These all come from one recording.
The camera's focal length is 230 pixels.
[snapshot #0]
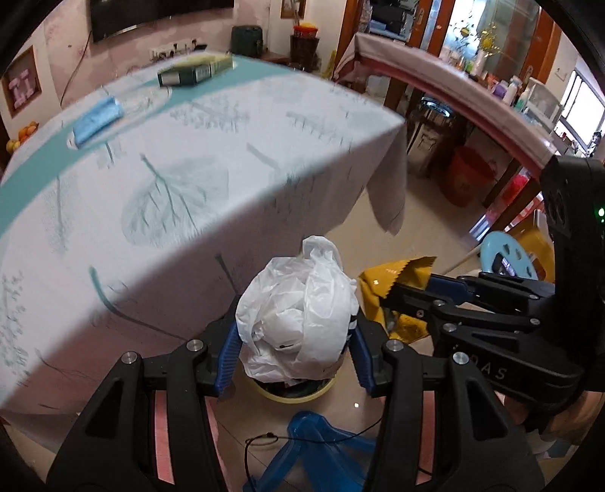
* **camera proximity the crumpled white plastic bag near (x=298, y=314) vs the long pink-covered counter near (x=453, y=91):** the crumpled white plastic bag
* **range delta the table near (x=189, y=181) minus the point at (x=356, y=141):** -7.0 cm
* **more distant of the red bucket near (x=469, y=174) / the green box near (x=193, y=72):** the red bucket
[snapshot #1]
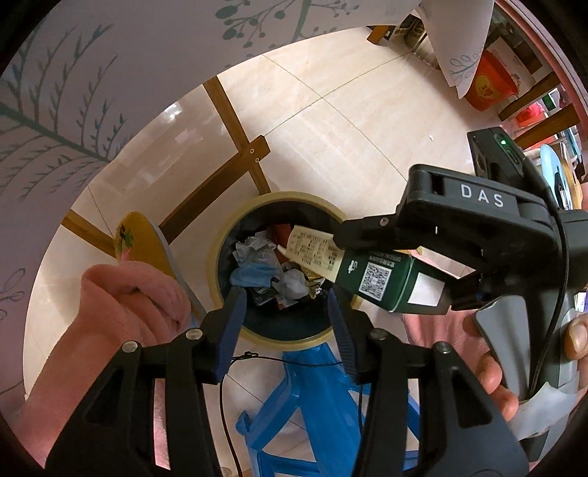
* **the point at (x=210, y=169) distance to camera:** 67.5 cm
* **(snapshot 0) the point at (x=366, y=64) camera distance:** 78.9 cm
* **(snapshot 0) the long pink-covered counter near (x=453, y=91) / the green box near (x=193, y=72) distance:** 85.1 cm
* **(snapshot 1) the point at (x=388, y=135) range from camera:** 68.5 cm
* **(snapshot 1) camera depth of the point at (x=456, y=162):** 71.2 cm
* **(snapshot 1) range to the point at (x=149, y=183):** 65.1 cm
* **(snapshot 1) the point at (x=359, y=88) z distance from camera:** 70.6 cm
